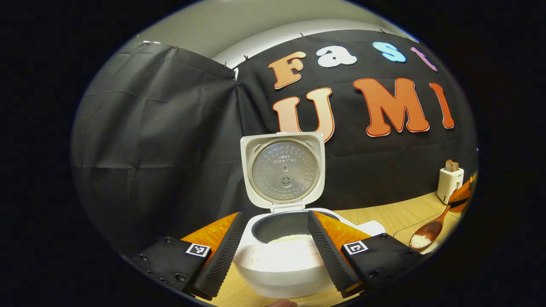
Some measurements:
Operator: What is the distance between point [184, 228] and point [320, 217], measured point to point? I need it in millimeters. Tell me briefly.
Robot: I get 677mm.
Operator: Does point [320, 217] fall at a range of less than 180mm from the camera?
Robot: Yep
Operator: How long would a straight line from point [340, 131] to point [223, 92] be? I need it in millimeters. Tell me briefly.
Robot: Somewhere around 832mm.
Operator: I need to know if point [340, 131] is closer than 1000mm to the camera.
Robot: Yep
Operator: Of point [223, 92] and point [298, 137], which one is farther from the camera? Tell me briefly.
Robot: Point [223, 92] is farther.
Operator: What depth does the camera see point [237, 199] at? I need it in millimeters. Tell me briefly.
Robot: Depth: 719mm.
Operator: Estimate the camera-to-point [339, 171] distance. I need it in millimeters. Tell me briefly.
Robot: It's roughly 571mm from the lens.
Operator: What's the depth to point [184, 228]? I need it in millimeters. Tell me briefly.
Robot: Somewhere near 465mm.
